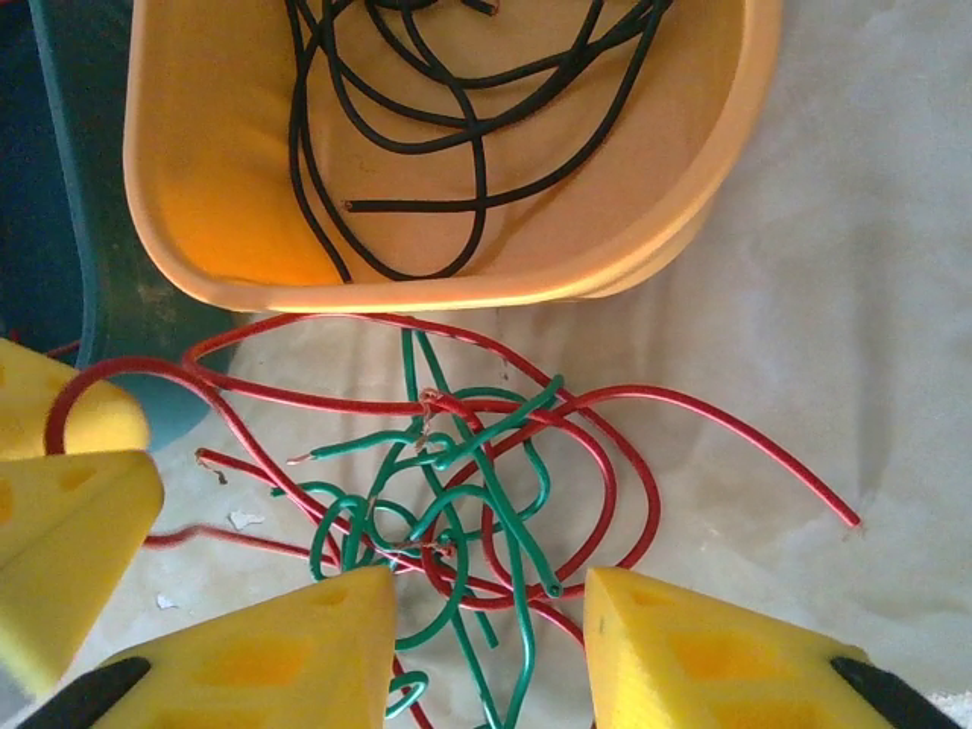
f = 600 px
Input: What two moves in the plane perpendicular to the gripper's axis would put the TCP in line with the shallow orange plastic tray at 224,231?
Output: 7.7 cm left, 3.3 cm up
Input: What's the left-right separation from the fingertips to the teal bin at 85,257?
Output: 11.3 cm left
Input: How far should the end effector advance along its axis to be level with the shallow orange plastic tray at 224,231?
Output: 10.7 cm
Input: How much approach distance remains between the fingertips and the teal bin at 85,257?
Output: 9.6 cm
